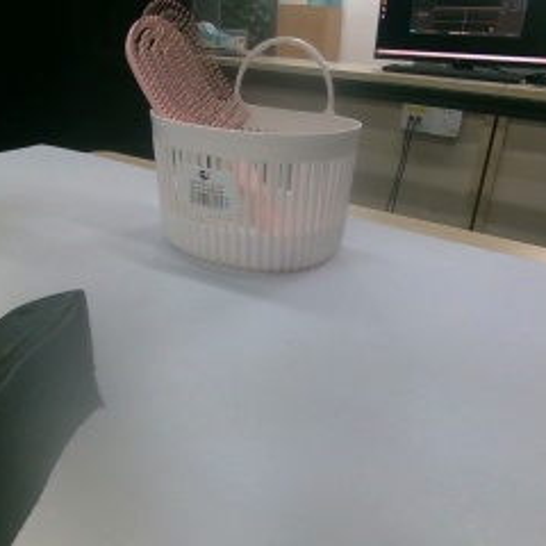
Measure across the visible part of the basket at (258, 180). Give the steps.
Physical span ≈ 14.2 cm
Edges: (158, 166), (355, 146)
Span in the image = sqrt((355 - 158)^2 + (166 - 146)^2) = 198 px
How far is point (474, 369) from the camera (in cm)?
26.9
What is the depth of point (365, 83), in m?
1.457
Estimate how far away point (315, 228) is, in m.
0.354
